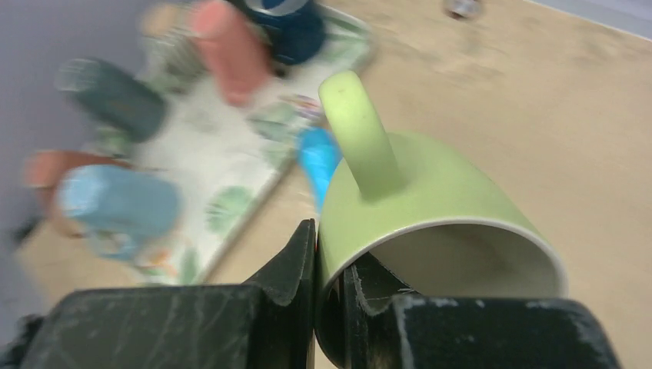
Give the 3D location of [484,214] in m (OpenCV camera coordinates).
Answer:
(0.043, 0.007, 0.095)

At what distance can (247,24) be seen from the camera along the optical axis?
411mm

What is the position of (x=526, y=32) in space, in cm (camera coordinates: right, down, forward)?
(22.5, -18.1, 38.3)

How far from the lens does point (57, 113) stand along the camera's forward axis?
520 millimetres

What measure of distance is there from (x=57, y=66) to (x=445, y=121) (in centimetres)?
55.8

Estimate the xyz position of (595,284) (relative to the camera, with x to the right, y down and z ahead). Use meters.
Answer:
(0.242, 0.088, 0.304)

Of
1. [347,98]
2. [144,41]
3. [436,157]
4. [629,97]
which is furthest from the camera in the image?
[144,41]

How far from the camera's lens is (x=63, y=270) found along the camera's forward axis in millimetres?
480

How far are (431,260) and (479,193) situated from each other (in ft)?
0.184

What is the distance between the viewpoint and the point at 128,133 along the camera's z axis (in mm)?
485

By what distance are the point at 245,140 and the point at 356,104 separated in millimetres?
378

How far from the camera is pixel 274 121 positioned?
1.436ft

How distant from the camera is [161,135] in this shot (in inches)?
19.04

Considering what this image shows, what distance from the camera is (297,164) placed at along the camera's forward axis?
419mm

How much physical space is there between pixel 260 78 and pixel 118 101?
188mm

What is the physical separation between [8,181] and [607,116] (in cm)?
81.6

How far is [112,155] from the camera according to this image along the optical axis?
502 mm

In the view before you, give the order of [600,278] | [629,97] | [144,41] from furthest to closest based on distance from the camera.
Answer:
[144,41] > [629,97] > [600,278]

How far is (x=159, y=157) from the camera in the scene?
0.475 metres

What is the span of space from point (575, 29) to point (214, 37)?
408 millimetres

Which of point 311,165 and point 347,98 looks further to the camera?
point 311,165

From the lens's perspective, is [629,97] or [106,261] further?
[106,261]

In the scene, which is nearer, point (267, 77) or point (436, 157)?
point (436, 157)
